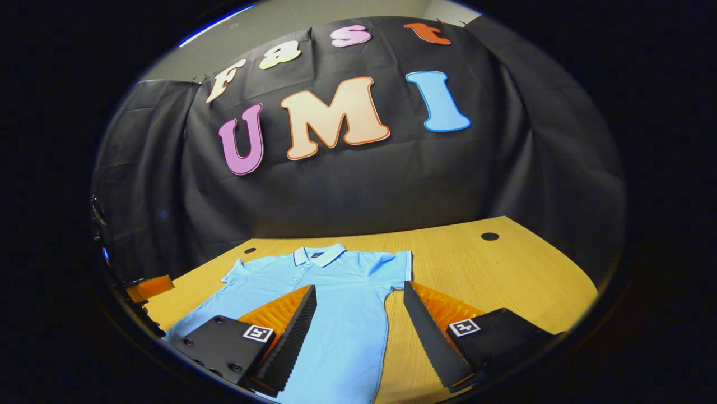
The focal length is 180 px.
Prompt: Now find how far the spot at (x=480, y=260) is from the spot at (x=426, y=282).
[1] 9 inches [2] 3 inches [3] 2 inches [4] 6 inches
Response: [4] 6 inches

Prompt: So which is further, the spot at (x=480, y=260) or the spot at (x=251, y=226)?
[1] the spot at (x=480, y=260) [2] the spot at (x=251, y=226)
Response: [2] the spot at (x=251, y=226)

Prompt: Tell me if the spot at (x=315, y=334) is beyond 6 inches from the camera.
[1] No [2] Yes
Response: [2] Yes

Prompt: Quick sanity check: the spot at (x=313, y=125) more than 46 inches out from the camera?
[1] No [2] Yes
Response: [1] No

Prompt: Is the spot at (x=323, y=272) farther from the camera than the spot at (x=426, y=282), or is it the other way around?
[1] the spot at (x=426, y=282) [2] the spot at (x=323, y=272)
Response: [2] the spot at (x=323, y=272)

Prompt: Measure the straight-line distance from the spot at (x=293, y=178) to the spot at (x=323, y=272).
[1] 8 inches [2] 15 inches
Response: [2] 15 inches

